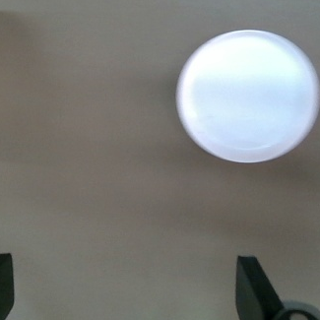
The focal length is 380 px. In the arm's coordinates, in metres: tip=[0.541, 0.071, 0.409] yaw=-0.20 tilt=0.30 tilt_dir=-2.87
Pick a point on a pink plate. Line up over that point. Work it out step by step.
Pink plate: at (249, 95)
Going straight down, the gripper lands at: (220, 98)
Gap right in the picture ≈ 0.041 m
Gap up in the picture ≈ 0.006 m
Picture right, in the arm's axes = (cos(yaw), sin(yaw)) = (cos(-0.20), sin(-0.20)) = (0.980, -0.199)
Picture up, in the arm's axes = (-sin(yaw), cos(yaw)) = (0.199, 0.980)
Move = gap right × picture right + gap up × picture up = 0.041 × (0.980, -0.199) + 0.006 × (0.199, 0.980) = (0.041, -0.002) m
Target = tip + move = (0.541, 0.071) + (0.041, -0.002) = (0.582, 0.069) m
Length of the move = √(0.041² + (-0.002)²) = 0.041 m
Lined up already (within 0.02 m)? 0.041 ≥ 0.02, so no
